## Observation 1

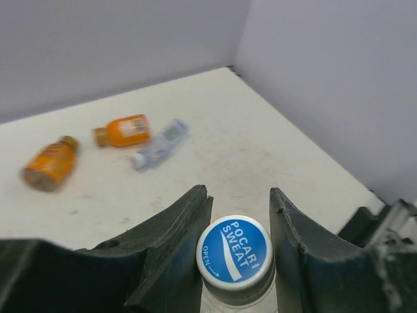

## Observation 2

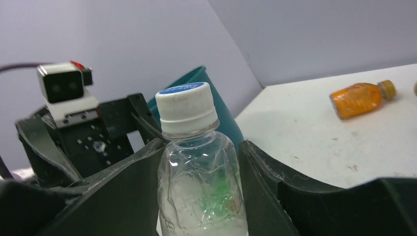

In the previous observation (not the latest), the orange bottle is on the left.
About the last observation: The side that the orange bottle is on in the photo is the right.
